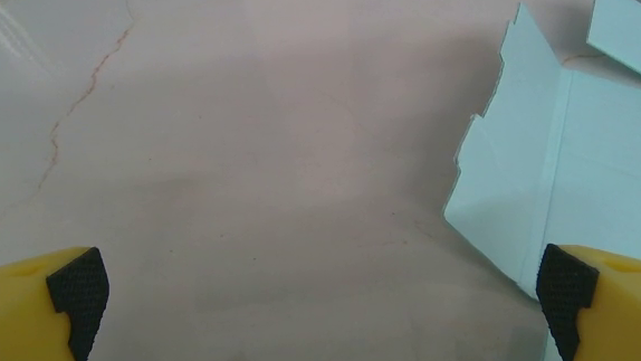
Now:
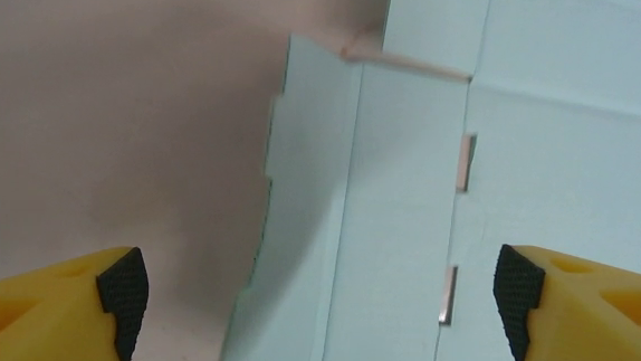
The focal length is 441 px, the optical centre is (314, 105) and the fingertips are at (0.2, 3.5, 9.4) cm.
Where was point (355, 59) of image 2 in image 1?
[566, 66]
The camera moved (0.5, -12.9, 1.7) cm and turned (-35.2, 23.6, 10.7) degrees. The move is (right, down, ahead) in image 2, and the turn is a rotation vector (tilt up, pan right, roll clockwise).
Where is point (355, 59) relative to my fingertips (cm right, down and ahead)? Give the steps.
Match in image 1: (566, 66)
Lens distortion: small
Corrected for the turn = (566, 66) rotated by (35.2, -23.6, -10.7) degrees = (356, -279)
Parallax in y = -279 - 59 = -338 px
Pixels from centre = -279 - 105 = -384 px
Depth = (focal length * move down - pixels from centre * move ahead) / parallax = (441 * (-12.9) - (-384) * 1.7) / (-338) = (-5688.9 - (-652.8)) / (-338) = -5036.1 / (-338) = 14.9 cm
Right of the camera = (x - centre x) * depth / focal length = (355 - 314) * 14.9 / 441 = 1.4 cm
Down from the camera = (y - centre y) * depth / focal length = (59 - 105) * 14.9 / 441 = -1.6 cm
Offset = (right, down, depth) - fingertips = (1.4, -1.6, 14.9) - (0.2, 3.5, 9.4) = (1.2, -5.1, 5.5) cm
Between the fingers? no
